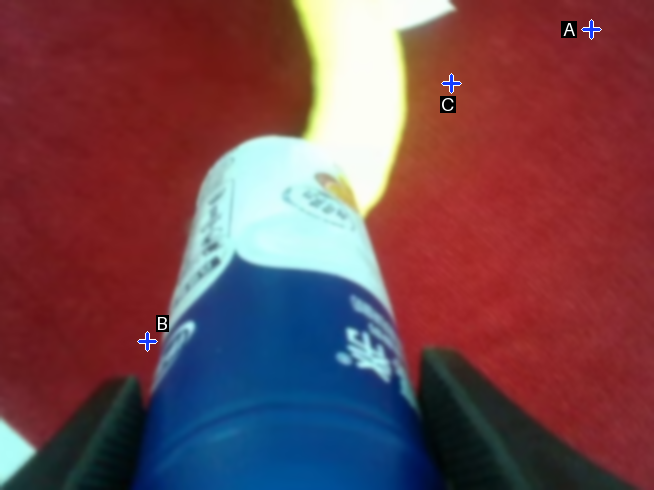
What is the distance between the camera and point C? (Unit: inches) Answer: About 15.3 inches.
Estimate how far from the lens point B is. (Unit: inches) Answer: Looks like 16.7 inches.
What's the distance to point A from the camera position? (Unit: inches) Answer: That's 14.8 inches.
